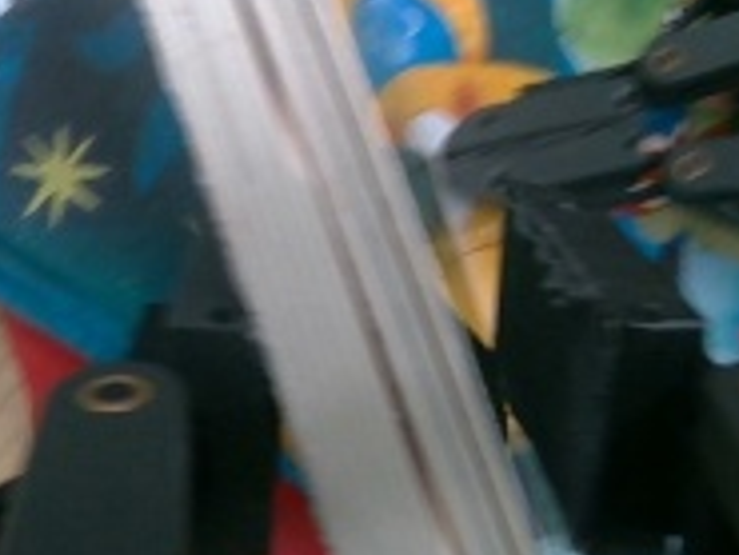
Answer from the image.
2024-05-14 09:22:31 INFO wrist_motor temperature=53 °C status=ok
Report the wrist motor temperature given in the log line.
The wrist motor temperature is 53 °C.
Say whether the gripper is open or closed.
Partly open
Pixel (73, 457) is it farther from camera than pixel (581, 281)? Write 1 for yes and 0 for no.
0
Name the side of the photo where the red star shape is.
The star shape is yellowish rather than red, and it is on the left side.
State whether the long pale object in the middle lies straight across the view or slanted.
The long pale object is slanted, running from the upper left down to the lower right.
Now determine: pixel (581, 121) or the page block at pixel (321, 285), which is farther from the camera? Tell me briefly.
Comparing the page block at pixel (321, 285) and pixel (581, 121), the more distant object is pixel (581, 121).
